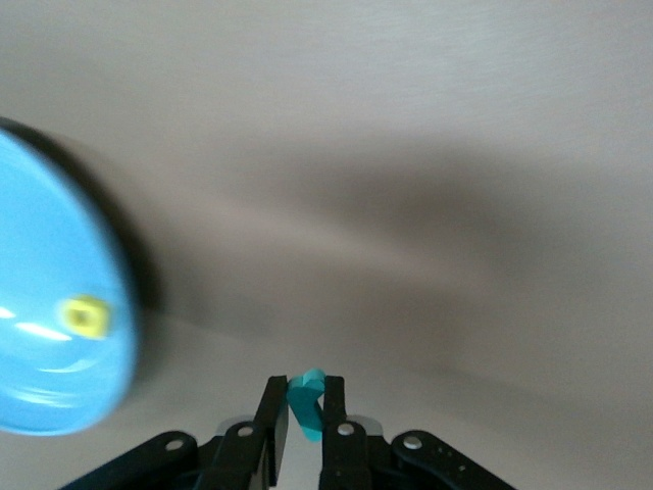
Taking depth into account, the point at [452, 440] and the point at [147, 176] are 21 centimetres apart.
In the real scene, the yellow letter at [86, 315] and the small teal letter at [307, 404] are separated by 16 centimetres, point to point.
The estimated distance from the point at [230, 312] to the point at [418, 140] is 13 centimetres.
The estimated distance from the point at [239, 128] to the point at [544, 387] is 19 centimetres.
The distance between the camera and the small teal letter at [307, 404] comes out to 15 centimetres.
The z-distance from the camera to the yellow letter at [86, 315] is 23 centimetres.
